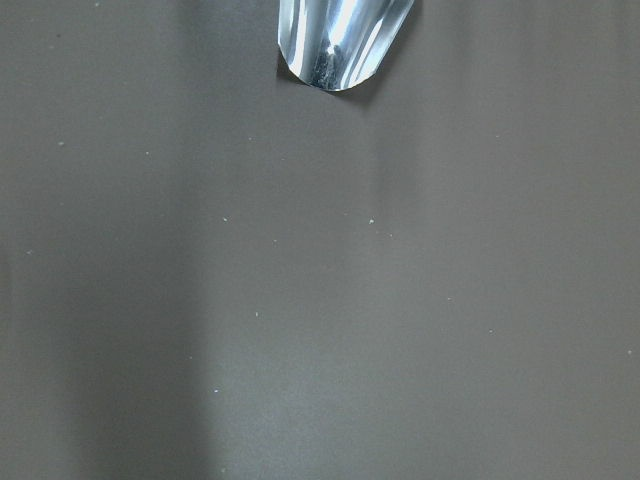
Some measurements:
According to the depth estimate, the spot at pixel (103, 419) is 314mm from the camera.
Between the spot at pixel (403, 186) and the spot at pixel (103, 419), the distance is 263mm.
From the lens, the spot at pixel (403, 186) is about 333mm away.
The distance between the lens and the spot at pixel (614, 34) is 347mm.
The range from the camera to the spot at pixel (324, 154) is 326mm.
